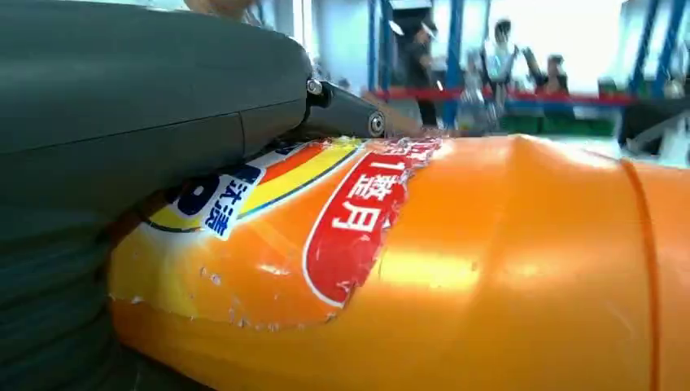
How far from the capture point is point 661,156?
2.233 ft
